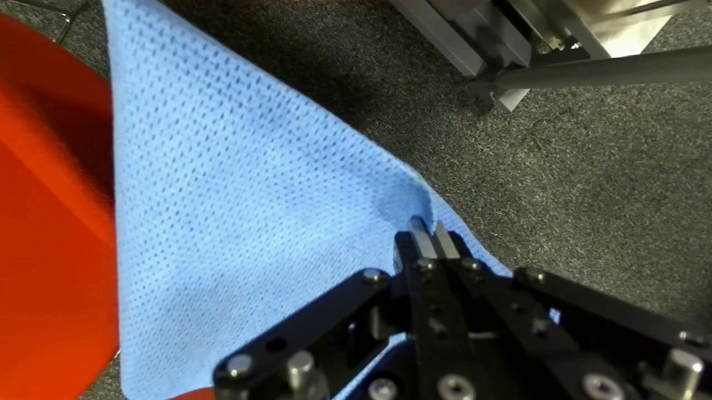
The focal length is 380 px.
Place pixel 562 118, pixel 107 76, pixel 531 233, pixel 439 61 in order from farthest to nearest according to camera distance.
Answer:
pixel 531 233 → pixel 562 118 → pixel 439 61 → pixel 107 76

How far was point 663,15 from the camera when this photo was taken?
0.630m

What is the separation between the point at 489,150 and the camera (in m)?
1.033

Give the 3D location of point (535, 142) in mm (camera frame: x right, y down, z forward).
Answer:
(510, -157, 1049)

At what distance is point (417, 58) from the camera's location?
94.0 centimetres

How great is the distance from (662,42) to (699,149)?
35.8 cm

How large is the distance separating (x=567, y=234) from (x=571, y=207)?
0.272 ft

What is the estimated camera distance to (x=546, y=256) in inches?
45.21

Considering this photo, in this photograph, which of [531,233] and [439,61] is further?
[531,233]

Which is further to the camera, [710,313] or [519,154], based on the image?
[710,313]

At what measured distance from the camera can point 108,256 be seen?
19.52 inches

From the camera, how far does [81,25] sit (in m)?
0.807

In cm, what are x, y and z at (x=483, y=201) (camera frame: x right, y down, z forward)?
(37.2, 0.5, 106.7)

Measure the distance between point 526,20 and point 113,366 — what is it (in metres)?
1.330

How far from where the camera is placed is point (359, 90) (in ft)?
3.071

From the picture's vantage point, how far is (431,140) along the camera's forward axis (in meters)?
0.999

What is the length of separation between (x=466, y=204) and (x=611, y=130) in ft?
1.522

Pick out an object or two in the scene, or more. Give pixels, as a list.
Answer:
- dimpled light blue cloth (244,211)
